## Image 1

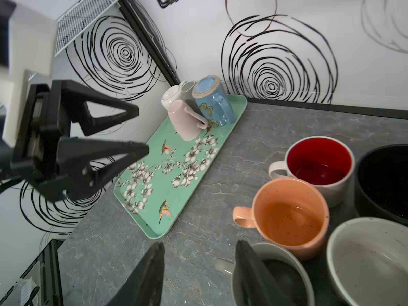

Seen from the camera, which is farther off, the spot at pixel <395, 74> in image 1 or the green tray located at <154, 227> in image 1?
green tray located at <154, 227> in image 1
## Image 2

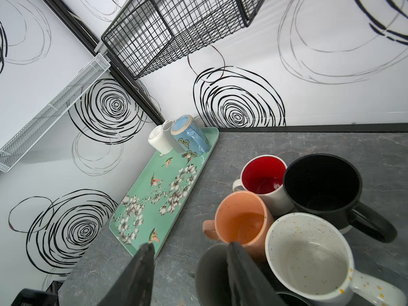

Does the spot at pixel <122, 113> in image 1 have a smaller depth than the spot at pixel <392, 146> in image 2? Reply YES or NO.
YES
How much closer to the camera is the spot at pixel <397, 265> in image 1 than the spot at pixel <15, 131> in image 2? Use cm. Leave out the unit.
29.5
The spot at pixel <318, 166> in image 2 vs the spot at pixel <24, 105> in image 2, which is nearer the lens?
spot at pixel <318, 166> in image 2
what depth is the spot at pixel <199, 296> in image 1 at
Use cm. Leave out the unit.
30.1
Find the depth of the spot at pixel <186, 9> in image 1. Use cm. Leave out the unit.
48.0
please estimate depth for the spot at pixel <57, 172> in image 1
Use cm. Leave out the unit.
14.4
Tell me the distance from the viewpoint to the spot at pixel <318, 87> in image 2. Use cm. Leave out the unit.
39.2
